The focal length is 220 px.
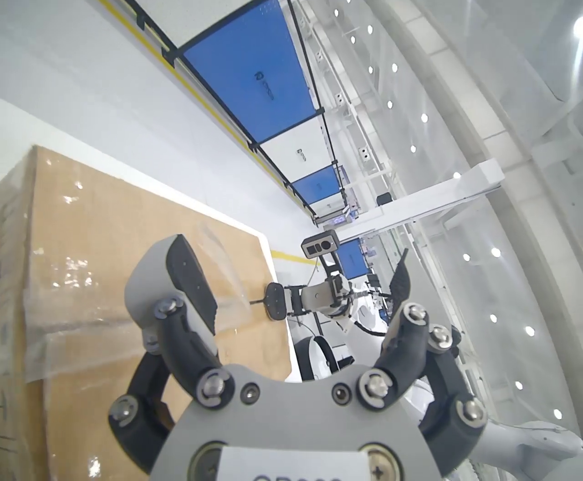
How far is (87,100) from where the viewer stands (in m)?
1.022

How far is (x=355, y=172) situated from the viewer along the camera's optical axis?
250.82 inches

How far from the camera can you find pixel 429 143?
5.465 metres

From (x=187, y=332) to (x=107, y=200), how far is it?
15.4 centimetres

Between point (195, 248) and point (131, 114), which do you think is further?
point (131, 114)

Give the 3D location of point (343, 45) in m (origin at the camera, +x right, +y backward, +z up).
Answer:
(1.313, -5.749, 5.430)

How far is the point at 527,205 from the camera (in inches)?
149.24

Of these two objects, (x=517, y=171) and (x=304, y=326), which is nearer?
(x=304, y=326)

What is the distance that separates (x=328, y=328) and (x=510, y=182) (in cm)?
443.9

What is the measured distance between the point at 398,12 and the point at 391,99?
192.9cm

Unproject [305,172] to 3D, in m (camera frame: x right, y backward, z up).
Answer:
(0.201, -4.267, 1.354)

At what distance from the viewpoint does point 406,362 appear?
0.211ft

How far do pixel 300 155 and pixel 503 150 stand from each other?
4016mm

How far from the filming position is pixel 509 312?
4.729 m

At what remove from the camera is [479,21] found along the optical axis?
11.087ft

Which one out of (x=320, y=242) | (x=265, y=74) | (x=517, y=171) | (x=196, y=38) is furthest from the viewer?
(x=517, y=171)

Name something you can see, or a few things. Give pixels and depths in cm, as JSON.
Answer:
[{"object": "cardboard", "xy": [225, 268], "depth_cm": 27.1}]

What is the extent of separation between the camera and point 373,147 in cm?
644.9
